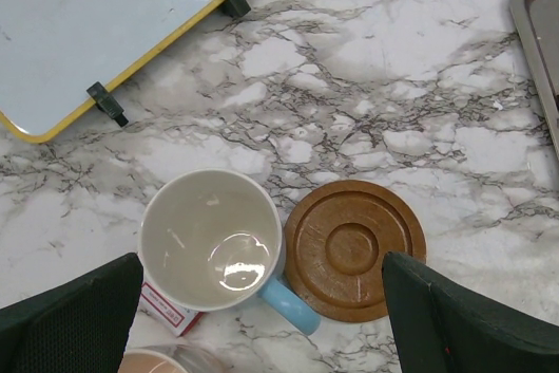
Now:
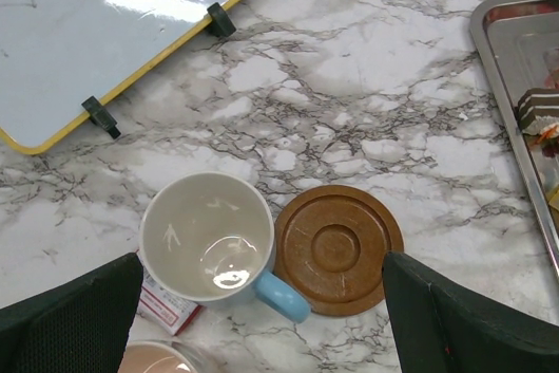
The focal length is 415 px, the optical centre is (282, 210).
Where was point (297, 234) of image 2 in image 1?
[311, 232]
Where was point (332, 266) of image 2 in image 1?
[348, 268]
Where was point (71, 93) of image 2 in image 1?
[75, 79]
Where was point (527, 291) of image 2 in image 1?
out of view
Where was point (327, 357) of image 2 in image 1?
[339, 365]
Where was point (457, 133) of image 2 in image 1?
[490, 124]
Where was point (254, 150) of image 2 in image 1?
[268, 140]
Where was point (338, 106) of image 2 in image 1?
[359, 93]
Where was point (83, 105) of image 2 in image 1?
[89, 91]
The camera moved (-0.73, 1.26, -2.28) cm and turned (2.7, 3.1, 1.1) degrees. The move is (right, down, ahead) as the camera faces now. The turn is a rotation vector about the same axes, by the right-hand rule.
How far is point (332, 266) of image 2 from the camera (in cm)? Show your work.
Match in image 1: (348, 268)
Lens distortion: small
Without the rotation = (348, 268) rotated by (-2.7, -3.1, -1.1) degrees = (327, 287)
Parallax in y = 287 − 266 = 21 px
Pixels from centre = 287 − 210 = 77 px
Depth = (focal length × move down − pixels from centre × move ahead) ÷ parallax = (415 × 1.26 − 77 × (-2.28)) ÷ 21 = (522.9 − (-175.56)) ÷ 21 = 698.46 ÷ 21 = 33.3 cm
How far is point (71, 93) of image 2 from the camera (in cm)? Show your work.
Match in image 1: (75, 79)
Lens distortion: small
Without the rotation = (75, 79) rotated by (-2.7, -3.1, -1.1) degrees = (47, 101)
Parallax in x = 47 − 71 = -24 px
Pixels from centre = 47 − 282 = -235 px
Depth = (focal length × move right − pixels from centre × move ahead) ÷ parallax = (415 × (-0.73) − (-235) × (-2.28)) ÷ (-24) = (-302.95 − 535.8) ÷ (-24) = -838.75 ÷ (-24) = 34.9 cm
